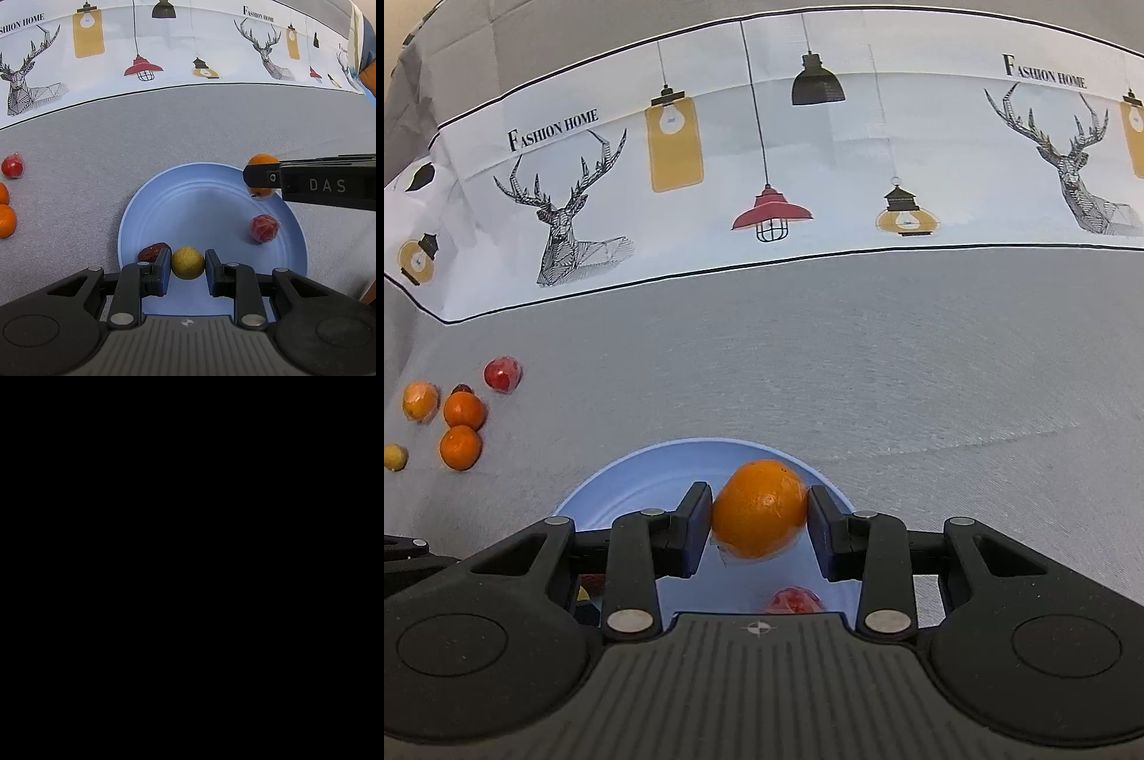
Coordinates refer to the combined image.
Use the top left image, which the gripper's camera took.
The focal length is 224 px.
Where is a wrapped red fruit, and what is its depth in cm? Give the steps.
Pixel: (264, 229)
Endpoints: (258, 242), (269, 214)
Span in the image = √((269 − 258)² + (242 − 214)²) = 30 px
True span ≈ 3.2 cm
Distance from the camera = focal length × true span / span in the image = 224 × 3.2 / 30 = 23.9 cm
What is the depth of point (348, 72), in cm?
76.5
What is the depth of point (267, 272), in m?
0.23
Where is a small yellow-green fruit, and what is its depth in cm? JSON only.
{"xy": [187, 262], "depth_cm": 13.5}
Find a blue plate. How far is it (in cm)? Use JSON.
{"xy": [183, 209], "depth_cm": 24.7}
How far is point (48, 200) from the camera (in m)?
0.22
